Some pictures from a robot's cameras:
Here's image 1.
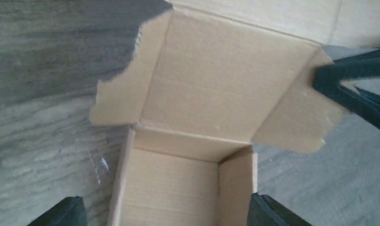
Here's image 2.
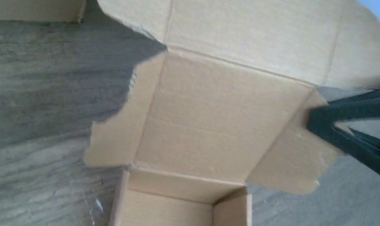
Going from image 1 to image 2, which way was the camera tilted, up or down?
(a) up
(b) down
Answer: a
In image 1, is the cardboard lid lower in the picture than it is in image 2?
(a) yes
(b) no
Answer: b
